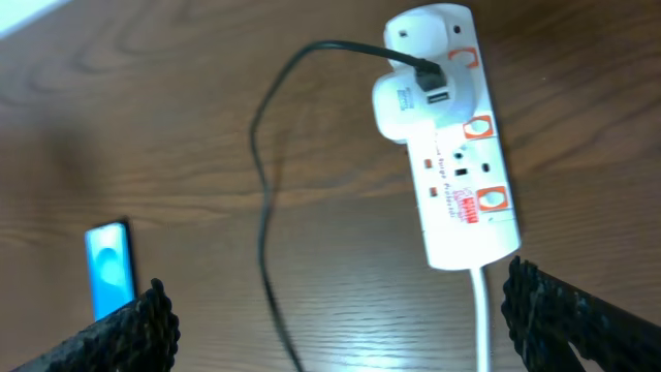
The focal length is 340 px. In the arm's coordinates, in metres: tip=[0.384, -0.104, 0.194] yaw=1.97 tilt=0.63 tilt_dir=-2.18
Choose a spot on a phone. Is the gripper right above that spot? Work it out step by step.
Phone: at (108, 237)
Where the gripper would land: (416, 248)
Error right in the picture ≈ -0.375 m
Error up in the picture ≈ -0.002 m
Picture right, in the arm's axes = (cos(yaw), sin(yaw)) = (cos(1.97), sin(1.97)) = (-0.389, 0.921)
Picture up, in the arm's axes = (-sin(yaw), cos(yaw)) = (-0.921, -0.389)
Move = error right × picture right + error up × picture up = -0.375 × (-0.389, 0.921) + (-0.002) × (-0.921, -0.389) = (0.148, -0.345) m
Goal = tip + move = (0.384, -0.104) + (0.148, -0.345) = (0.532, -0.449) m
Length of the move = √(0.148² + (-0.345)²) = 0.375 m
Lined up (within 0.02 m)? 0.375 ≥ 0.02, so no
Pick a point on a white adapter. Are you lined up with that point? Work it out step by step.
White adapter: at (439, 120)
Where the gripper would land: (416, 248)
Error right in the picture ≈ 0.024 m
Error up in the picture ≈ 0.092 m
Picture right, in the arm's axes = (cos(yaw), sin(yaw)) = (cos(1.97), sin(1.97)) = (-0.389, 0.921)
Picture up, in the arm's axes = (-sin(yaw), cos(yaw)) = (-0.921, -0.389)
Move = error right × picture right + error up × picture up = 0.024 × (-0.389, 0.921) + 0.092 × (-0.921, -0.389) = (-0.094, -0.014) m
Goal = tip + move = (0.384, -0.104) + (-0.094, -0.014) = (0.290, -0.118) m
Length of the move = √((-0.094)² + (-0.014)²) = 0.095 m
Lined up (within 0.02 m)? 0.095 ≥ 0.02, so no
